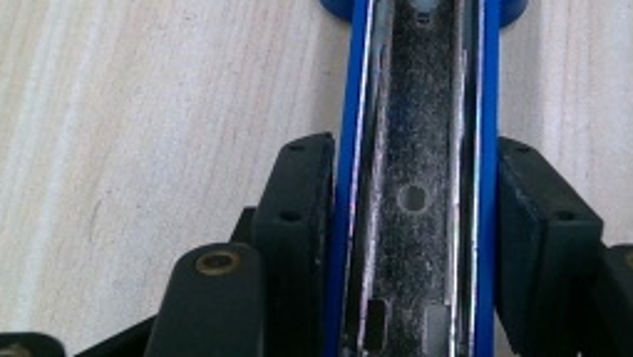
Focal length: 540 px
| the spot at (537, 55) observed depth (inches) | 5 |
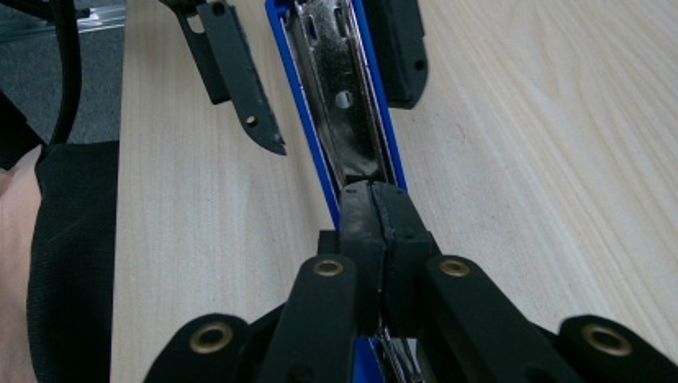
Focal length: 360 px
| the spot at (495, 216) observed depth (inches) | 7 |
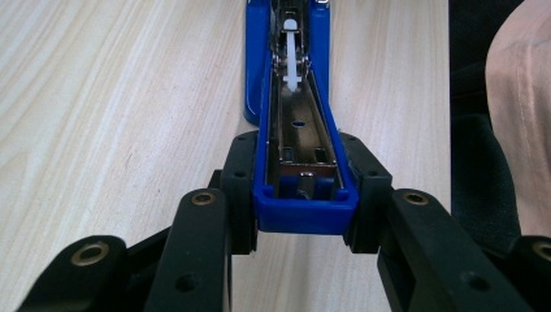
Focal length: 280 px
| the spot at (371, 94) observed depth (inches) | 7 |
